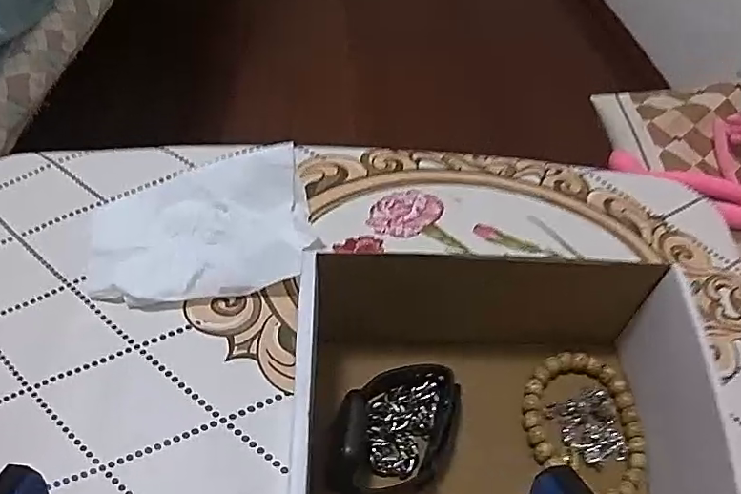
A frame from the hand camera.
> If the white tissue were shoved to the left across the picture, would it head toward the edge or the middle?
The edge.
> Which side of the image is free of the white tissue, left or right?
Right.
